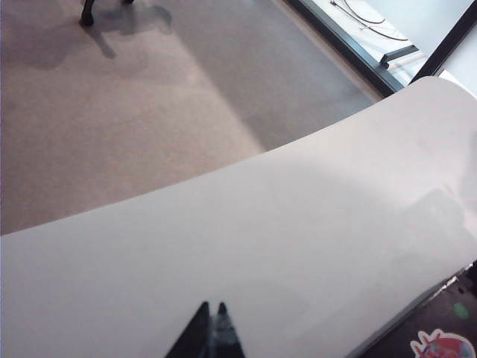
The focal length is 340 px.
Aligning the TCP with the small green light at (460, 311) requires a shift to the right.
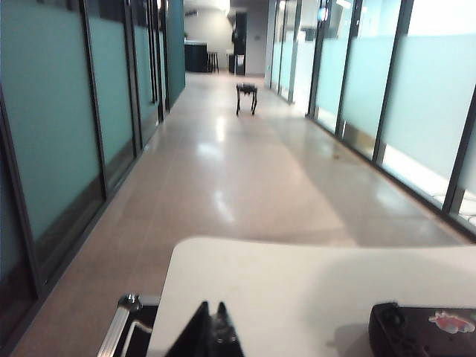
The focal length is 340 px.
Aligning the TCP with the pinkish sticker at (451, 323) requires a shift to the right.
